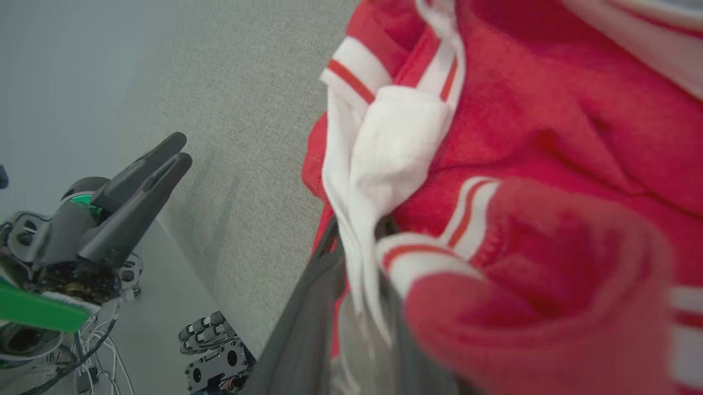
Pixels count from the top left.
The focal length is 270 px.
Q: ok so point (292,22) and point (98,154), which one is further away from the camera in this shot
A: point (98,154)
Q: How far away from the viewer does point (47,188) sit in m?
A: 0.482
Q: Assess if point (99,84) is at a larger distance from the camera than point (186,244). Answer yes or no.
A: Yes.
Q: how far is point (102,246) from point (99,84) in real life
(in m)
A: 0.430
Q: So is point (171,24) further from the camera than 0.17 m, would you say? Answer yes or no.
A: Yes.
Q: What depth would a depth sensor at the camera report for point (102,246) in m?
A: 0.158
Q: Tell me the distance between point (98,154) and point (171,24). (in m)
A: 0.207
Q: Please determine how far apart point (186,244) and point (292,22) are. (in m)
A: 0.202
